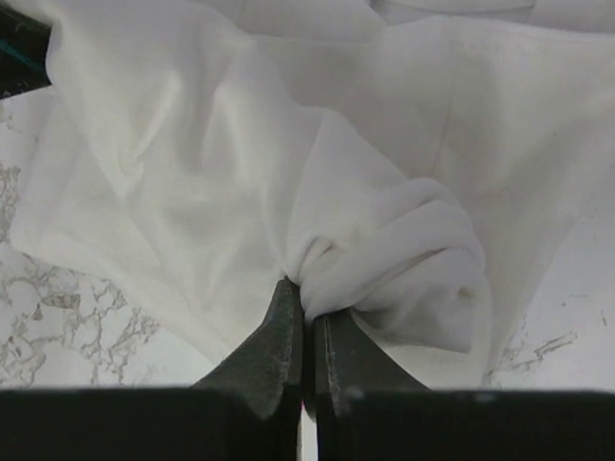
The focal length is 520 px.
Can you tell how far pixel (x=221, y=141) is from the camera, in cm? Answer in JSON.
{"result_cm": 15.8}
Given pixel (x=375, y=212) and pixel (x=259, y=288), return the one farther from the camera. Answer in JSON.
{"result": "pixel (x=259, y=288)"}
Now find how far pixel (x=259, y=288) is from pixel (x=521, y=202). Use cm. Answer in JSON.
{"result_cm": 10.7}
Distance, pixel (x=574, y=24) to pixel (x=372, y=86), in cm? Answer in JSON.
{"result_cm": 7.9}
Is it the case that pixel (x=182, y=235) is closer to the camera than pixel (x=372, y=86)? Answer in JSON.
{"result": true}
